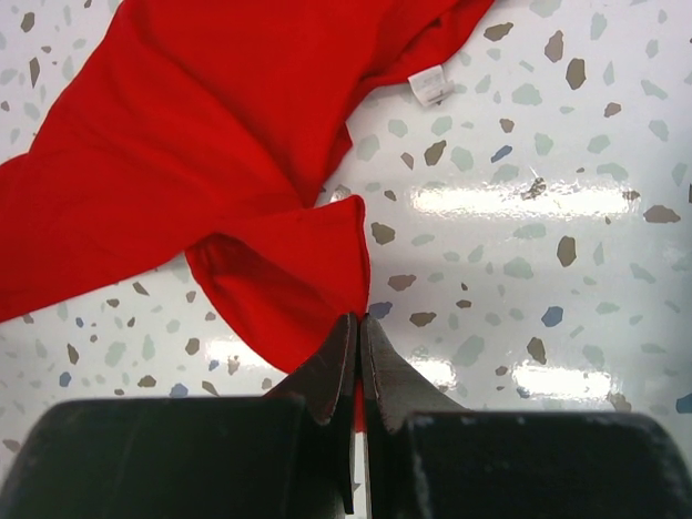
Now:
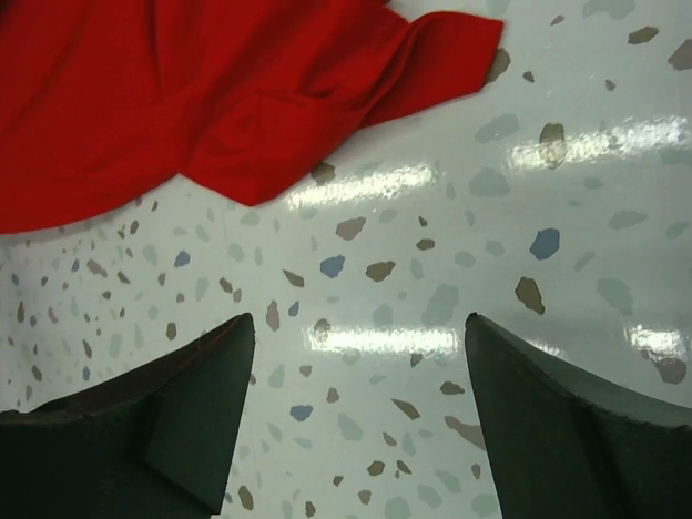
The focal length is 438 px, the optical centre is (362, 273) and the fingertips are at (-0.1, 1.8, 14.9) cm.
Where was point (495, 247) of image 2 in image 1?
[516, 314]
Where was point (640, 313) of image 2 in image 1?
[608, 369]
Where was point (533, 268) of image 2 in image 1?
[542, 332]
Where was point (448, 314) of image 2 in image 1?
[474, 358]
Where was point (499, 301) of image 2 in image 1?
[514, 352]
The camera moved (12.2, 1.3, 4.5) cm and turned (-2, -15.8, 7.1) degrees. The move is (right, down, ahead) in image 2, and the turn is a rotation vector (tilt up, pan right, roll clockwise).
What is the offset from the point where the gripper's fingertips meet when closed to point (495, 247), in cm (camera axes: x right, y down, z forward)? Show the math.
Match in image 1: (516, 314)
Lens distortion: small
Without the rotation = (516, 314) rotated by (2, 15.8, -7.1) degrees = (674, 273)
Disparity in x = 674 - 495 = 179 px
Pixels from centre = 674 - 362 = 312 px
Depth = (focal length × move right - pixels from centre × move ahead) / disparity = (438 × 12.2 - 312 × 4.5) / 179 = (5343.6 - 1404) / 179 = 3939.6 / 179 = 22.0 cm
Right of the camera = (x - centre x) × depth / focal length = (495 - 362) × 22.0 / 438 = 6.7 cm
Down from the camera = (y - centre y) × depth / focal length = (247 - 273) × 22.0 / 438 = -1.3 cm
Offset = (right, down, depth) - fingertips = (6.7, -1.3, 22.0) - (-0.1, 1.8, 14.9) = (6.8, -3.1, 7.1) cm
Between the fingers? no
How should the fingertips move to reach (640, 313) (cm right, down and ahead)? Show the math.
Match in image 1: (608, 369)
Lens distortion: small
Without the rotation = (608, 369) rotated by (2, 15.8, -7.1) degrees = (812, 327)
Disparity in x = 812 - 640 = 172 px
Pixels from centre = 812 - 362 = 450 px
Depth = (focal length × move right - pixels from centre × move ahead) / disparity = (438 × 12.2 - 450 × 4.5) / 172 = (5343.6 - 2025) / 172 = 3318.6 / 172 = 19.3 cm
Right of the camera ≈ 12.4 cm
Down from the camera ≈ 1.8 cm
Offset = (right, down, depth) - fingertips = (12.4, 1.8, 19.3) - (-0.1, 1.8, 14.9) = (12.5, 0.0, 4.4) cm
Between the fingers? no
